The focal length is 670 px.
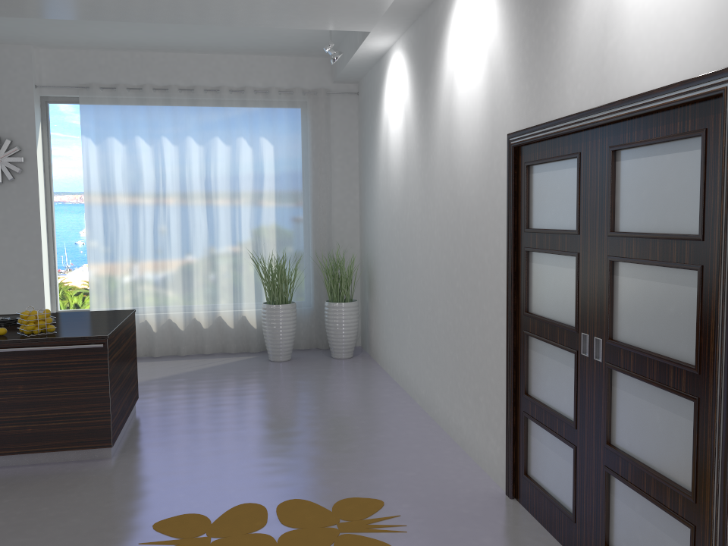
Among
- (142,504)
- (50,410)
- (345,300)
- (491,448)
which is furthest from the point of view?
(345,300)

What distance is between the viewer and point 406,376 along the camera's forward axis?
20.2 feet

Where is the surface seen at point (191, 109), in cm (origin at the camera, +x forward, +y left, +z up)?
(772, 198, 188)

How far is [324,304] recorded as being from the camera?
814 centimetres

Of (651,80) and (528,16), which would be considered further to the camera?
(528,16)

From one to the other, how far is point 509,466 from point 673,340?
1681 millimetres

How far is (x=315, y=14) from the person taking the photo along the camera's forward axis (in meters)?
5.27

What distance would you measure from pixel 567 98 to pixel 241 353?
18.9 ft

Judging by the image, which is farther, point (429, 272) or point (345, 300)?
point (345, 300)

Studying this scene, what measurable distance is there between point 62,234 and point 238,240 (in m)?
2.00

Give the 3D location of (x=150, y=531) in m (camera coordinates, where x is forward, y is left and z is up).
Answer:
(3.49, 1.11, -1.34)

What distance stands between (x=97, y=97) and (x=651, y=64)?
21.5 ft

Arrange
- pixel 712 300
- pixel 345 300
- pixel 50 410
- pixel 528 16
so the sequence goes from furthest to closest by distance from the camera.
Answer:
1. pixel 345 300
2. pixel 50 410
3. pixel 528 16
4. pixel 712 300

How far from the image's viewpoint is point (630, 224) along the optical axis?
2666 mm

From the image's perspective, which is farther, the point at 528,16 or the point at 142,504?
the point at 142,504

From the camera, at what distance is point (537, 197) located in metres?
3.48

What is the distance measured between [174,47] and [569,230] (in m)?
5.77

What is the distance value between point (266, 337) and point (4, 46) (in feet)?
13.8

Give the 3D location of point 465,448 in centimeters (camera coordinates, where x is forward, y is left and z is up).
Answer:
(460, -69, -120)

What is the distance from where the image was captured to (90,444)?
4.49 metres

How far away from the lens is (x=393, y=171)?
640cm

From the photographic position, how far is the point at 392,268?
6576 mm

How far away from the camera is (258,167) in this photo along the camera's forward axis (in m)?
7.89
